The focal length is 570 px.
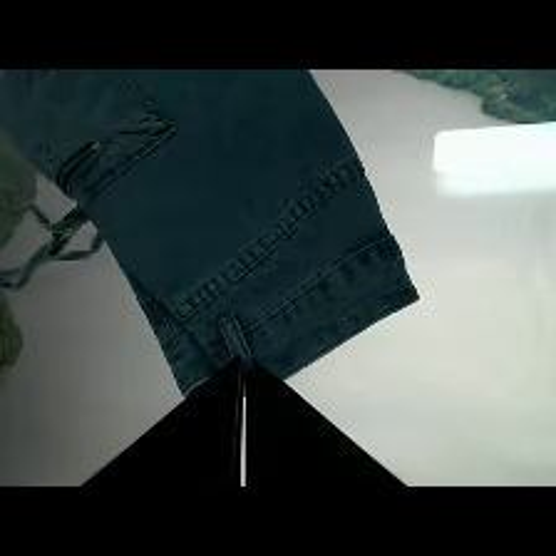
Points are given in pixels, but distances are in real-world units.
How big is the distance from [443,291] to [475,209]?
0.062 metres

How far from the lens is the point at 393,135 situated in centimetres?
43.1

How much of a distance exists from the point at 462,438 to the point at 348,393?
0.261 feet

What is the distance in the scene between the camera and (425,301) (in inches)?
15.78

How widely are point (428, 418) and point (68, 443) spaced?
272 mm

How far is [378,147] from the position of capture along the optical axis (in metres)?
0.434

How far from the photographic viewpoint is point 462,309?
38.8cm

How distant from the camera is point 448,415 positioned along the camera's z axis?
1.237 feet

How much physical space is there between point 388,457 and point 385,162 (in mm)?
217

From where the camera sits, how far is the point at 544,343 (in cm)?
36.7

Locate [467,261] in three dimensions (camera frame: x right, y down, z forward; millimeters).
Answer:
(156, -33, 393)

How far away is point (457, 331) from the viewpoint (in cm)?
38.3

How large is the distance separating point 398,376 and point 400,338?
0.026 meters

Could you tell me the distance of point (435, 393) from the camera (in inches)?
15.04

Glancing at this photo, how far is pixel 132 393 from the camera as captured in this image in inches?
17.32

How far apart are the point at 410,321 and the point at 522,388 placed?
8.1cm

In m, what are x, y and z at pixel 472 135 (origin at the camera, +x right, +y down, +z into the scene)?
(0.166, -0.125, 0.409)

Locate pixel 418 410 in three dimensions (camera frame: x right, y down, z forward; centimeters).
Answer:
(12.0, 6.9, 38.5)
